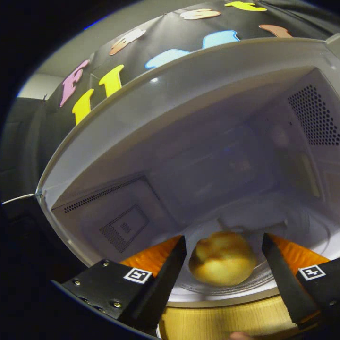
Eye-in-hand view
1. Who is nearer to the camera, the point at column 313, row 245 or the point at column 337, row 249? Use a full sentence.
Weighing the point at column 313, row 245 against the point at column 337, row 249 for camera distance, the nearer is the point at column 337, row 249.
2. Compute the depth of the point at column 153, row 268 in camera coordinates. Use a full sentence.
Relative to the camera, the point at column 153, row 268 sits at a depth of 9 centimetres.
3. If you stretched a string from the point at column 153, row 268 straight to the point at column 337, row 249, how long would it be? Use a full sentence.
Measured point to point, the point at column 153, row 268 and the point at column 337, row 249 are 15 centimetres apart.
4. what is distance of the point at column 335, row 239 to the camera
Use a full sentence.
The distance between the lens and the point at column 335, row 239 is 6 centimetres.
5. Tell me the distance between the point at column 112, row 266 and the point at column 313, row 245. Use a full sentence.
distance from the point at column 112, row 266 to the point at column 313, row 245 is roughly 18 centimetres
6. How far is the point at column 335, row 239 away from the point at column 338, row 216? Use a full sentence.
The estimated distance from the point at column 338, row 216 to the point at column 335, row 239 is 3 centimetres.
